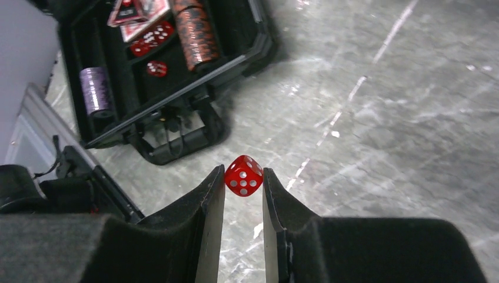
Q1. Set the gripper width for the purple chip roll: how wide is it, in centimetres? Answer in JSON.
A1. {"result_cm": 3.3}

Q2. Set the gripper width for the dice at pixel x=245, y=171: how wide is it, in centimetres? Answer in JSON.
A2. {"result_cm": 2.0}

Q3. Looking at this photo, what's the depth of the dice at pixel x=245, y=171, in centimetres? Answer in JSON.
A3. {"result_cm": 14.2}

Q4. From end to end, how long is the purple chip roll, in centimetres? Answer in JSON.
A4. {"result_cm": 7.4}

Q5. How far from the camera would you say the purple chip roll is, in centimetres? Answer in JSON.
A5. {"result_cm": 37.3}

